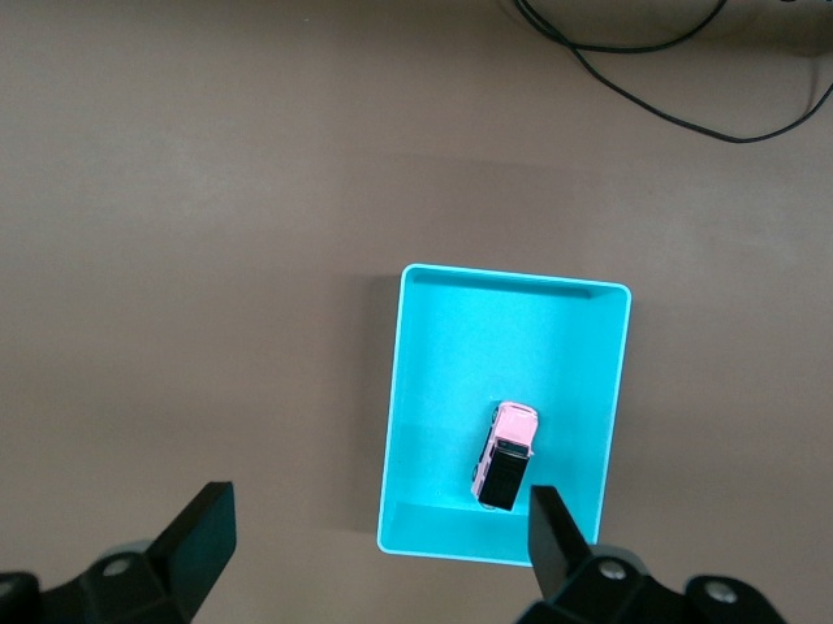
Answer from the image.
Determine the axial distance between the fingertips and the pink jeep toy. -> 407 millimeters.
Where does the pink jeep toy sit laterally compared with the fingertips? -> Right 118 millimeters.
